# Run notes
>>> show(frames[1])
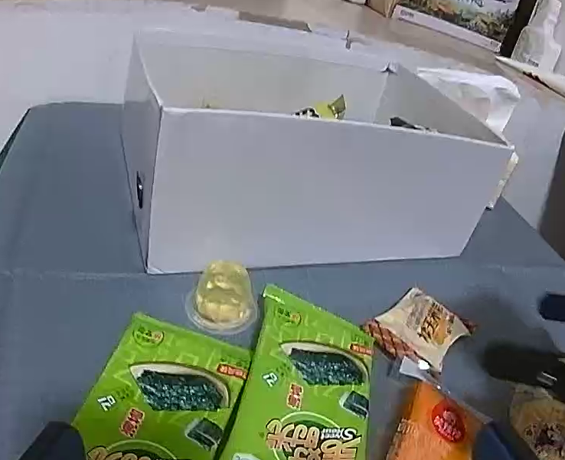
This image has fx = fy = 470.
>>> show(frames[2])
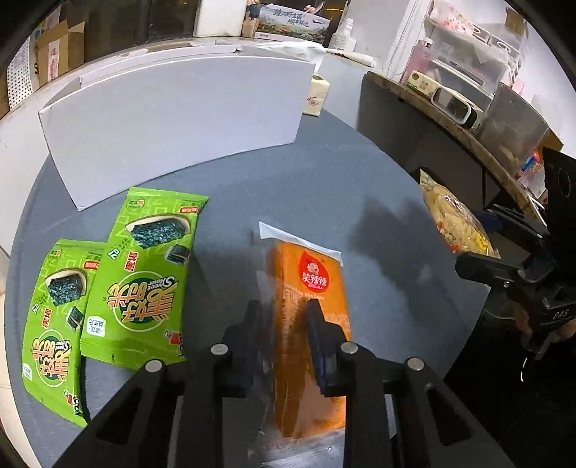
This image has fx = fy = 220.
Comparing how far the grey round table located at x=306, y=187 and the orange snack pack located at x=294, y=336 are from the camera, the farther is the grey round table.
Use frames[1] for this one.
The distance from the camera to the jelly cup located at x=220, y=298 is 28 centimeters.
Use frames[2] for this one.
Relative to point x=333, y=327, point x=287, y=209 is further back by 11 centimeters.
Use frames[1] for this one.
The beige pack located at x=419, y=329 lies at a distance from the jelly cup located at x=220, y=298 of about 13 centimeters.
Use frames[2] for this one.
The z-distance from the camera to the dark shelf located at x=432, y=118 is 40 centimeters.
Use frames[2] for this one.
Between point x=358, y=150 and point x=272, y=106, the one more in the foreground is point x=272, y=106.
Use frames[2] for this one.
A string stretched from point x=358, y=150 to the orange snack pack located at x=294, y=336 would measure 31 centimeters.
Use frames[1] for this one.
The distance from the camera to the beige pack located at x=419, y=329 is 30 centimeters.
